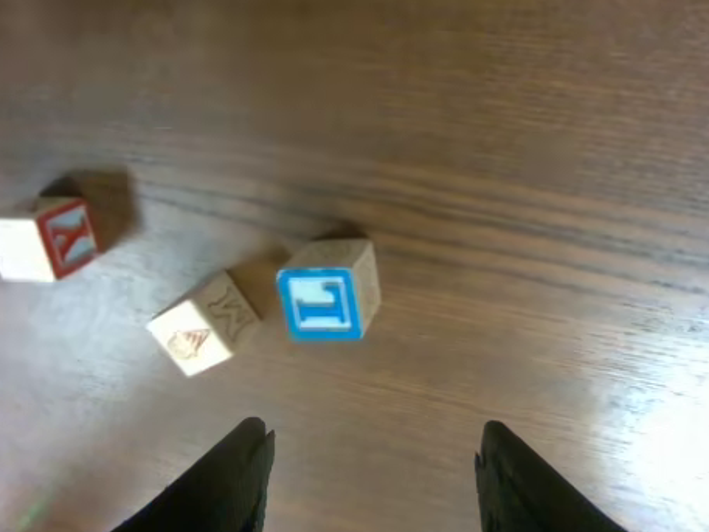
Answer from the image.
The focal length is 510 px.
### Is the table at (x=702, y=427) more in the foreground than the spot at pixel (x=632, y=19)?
No.

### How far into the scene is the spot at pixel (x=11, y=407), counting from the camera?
Roughly 0.326 meters.

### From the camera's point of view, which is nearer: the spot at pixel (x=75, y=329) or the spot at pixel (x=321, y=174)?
The spot at pixel (x=321, y=174).

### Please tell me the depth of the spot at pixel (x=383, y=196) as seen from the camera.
Roughly 0.199 meters.

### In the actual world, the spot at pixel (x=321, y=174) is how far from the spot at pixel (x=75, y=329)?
Roughly 0.175 meters.

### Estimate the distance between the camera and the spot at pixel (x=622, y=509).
Roughly 0.226 meters.

